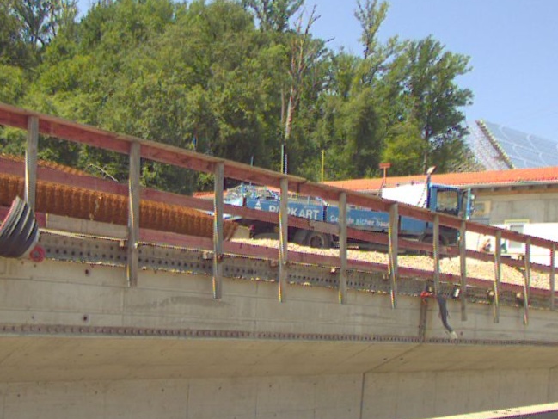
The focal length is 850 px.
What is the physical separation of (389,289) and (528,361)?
9210 mm

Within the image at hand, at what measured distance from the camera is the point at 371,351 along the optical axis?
15969mm

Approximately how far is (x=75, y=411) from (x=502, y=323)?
11.2 m

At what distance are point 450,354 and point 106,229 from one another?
10.6m

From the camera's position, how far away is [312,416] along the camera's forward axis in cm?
1563

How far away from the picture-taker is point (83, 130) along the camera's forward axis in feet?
32.7

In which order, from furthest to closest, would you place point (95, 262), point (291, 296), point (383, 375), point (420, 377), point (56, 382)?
point (420, 377) > point (383, 375) > point (291, 296) > point (56, 382) > point (95, 262)

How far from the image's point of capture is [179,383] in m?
12.8

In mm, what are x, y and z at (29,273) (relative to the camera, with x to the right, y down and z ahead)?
(-2806, 665, 9343)

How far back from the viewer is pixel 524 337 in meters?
20.5

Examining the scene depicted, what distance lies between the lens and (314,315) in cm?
1382

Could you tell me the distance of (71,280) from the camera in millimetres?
9831

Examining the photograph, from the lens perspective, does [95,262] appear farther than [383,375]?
No

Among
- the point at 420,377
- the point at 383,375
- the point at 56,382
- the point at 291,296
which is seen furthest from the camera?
the point at 420,377

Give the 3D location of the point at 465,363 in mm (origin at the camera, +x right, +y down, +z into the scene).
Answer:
(4165, 3423, 20405)

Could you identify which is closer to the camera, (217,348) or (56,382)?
(56,382)

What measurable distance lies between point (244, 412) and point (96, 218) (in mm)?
4459

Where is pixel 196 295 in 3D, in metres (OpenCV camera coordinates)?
(-1.11, 1.11, 11.57)

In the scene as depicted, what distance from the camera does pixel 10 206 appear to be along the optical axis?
8795 mm

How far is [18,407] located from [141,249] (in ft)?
8.29

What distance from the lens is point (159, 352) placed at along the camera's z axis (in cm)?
1158

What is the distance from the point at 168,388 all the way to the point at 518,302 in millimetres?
10179

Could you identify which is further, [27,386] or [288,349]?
[288,349]
